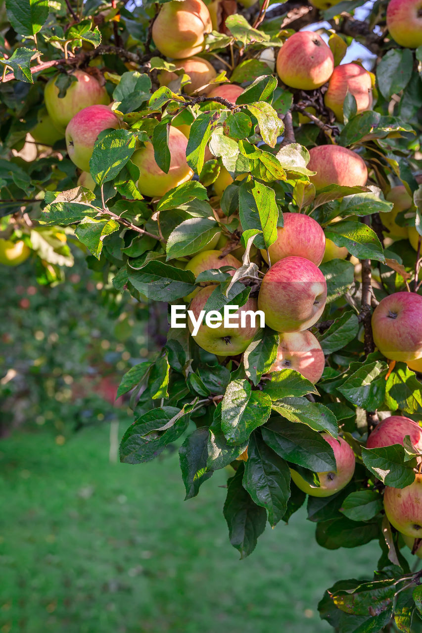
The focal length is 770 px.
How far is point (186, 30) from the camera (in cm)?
88.8
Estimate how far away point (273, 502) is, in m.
0.74
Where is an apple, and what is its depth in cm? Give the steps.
Location: (292, 294)
Endpoints: (279, 331), (304, 259)
Size in pixels = √((304 − 279)² + (331 − 259)²) = 76 px
Physical size ≈ 7.2 cm
Distance from the camera = focal length × physical size ÷ size in pixels = 770 × 7.2 ÷ 76 = 72.9 cm
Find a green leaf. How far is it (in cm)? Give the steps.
Location: (266, 479)
Endpoints: (254, 433), (277, 522)
Size in pixels = √((277 − 254)² + (522 − 433)²) = 92 px
Physical size ≈ 8.9 cm
Distance from the camera = focal length × physical size ÷ size in pixels = 770 × 8.9 ÷ 92 = 74.5 cm
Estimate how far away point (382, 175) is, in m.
0.95
